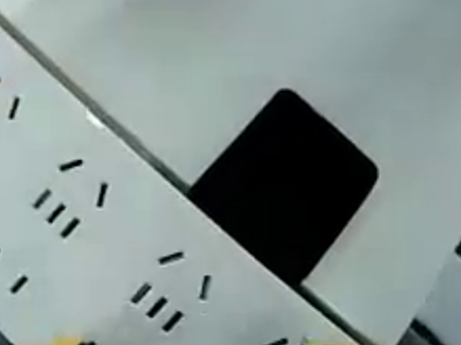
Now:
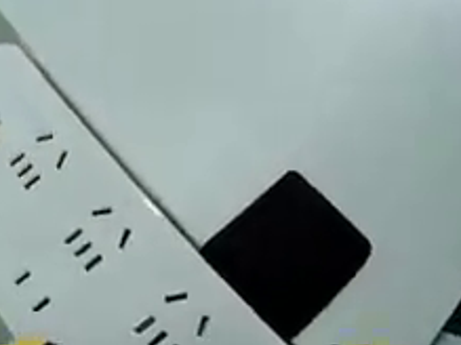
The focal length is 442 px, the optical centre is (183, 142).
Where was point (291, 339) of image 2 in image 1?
[302, 287]
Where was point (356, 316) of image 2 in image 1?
[363, 254]
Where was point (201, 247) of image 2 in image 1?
[189, 190]
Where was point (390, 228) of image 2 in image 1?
[393, 147]
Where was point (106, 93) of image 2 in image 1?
[56, 17]
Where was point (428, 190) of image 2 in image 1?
[429, 103]
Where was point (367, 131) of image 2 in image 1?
[360, 38]
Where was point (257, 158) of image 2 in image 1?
[242, 77]
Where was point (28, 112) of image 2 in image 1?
out of view
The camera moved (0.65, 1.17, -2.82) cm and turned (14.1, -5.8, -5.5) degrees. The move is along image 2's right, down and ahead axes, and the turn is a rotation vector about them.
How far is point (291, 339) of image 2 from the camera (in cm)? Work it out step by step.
Same point in image 1: (302, 287)
Lens distortion: too large to triangulate
Depth: about 15.1 cm
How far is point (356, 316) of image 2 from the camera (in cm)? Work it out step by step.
Same point in image 1: (363, 254)
Lens distortion: too large to triangulate
Depth: about 15.4 cm
